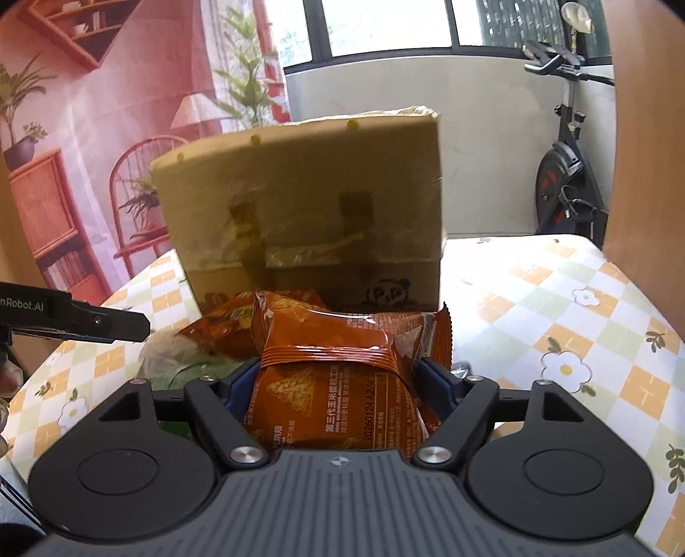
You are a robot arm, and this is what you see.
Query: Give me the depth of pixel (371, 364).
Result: 112 mm
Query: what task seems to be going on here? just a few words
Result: gripping a snack bag
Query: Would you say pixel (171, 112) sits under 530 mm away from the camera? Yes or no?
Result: no
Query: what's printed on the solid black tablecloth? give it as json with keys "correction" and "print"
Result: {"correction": "the tablecloth isn't solid black, it's a light checked one", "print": "white flowers and small leaves"}
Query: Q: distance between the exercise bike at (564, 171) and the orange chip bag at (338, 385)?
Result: 1363 mm
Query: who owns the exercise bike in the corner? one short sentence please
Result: i can't tell who owns it from the photo.
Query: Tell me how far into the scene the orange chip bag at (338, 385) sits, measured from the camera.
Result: 108 mm
